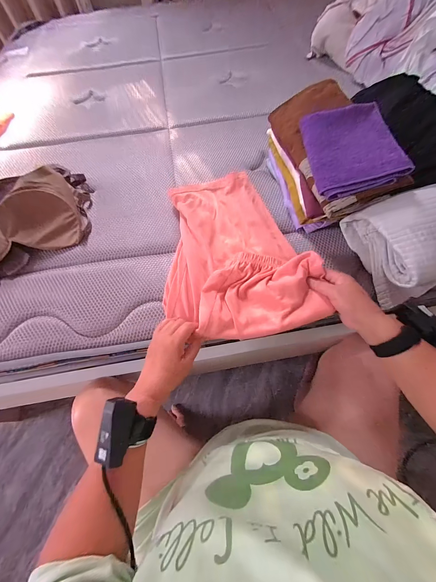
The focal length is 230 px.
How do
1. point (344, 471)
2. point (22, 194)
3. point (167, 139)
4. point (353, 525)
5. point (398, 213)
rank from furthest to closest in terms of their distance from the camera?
point (167, 139), point (22, 194), point (398, 213), point (344, 471), point (353, 525)

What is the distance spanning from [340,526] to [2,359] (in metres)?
0.56

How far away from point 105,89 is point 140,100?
0.474 ft

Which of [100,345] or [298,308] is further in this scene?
[100,345]

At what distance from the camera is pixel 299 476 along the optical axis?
0.28 metres

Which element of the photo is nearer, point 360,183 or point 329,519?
point 329,519

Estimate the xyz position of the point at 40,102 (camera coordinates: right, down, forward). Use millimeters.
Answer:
(-563, -598, 745)

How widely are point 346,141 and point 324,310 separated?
289 millimetres

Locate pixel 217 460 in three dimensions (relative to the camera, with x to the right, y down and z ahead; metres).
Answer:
(0.000, 0.256, 0.355)

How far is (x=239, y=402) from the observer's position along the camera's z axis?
818mm

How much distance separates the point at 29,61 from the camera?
86.4cm

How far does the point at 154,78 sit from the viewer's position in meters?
0.79

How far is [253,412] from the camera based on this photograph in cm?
80.5

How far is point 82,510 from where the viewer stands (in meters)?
0.27

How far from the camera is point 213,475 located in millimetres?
332

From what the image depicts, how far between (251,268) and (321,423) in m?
0.32

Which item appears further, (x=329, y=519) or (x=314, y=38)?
(x=314, y=38)

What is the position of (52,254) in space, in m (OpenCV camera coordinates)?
(-0.344, -0.076, 0.488)

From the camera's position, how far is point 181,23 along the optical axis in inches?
35.89

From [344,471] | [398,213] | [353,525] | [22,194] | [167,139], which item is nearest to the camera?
[353,525]

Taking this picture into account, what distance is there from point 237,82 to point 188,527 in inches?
41.74

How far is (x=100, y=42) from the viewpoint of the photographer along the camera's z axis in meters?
0.91

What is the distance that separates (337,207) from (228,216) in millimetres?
211
